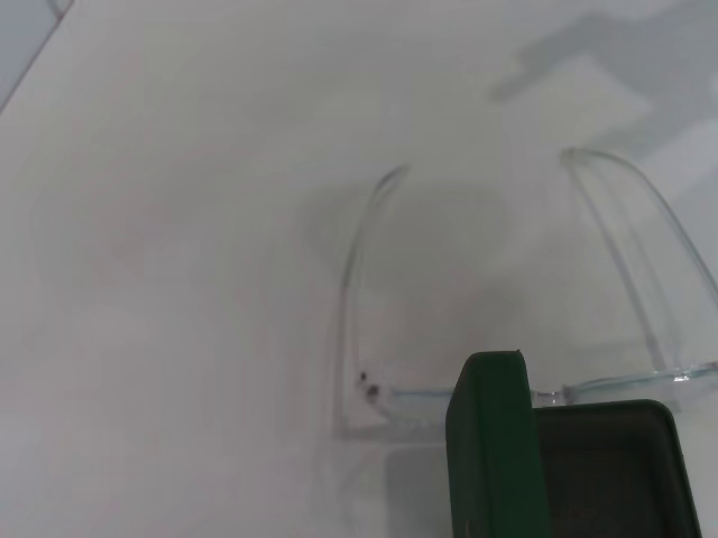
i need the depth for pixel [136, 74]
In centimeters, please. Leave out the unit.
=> 43.9
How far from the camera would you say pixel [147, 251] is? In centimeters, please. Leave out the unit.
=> 37.4
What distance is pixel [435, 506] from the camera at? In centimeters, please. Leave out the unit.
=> 28.8
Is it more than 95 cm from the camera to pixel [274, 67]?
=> no
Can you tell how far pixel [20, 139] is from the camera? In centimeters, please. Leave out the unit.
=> 42.9
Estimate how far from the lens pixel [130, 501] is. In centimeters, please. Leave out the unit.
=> 31.2
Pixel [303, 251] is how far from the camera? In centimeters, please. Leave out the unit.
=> 35.7
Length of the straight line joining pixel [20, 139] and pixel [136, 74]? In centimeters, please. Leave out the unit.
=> 8.2
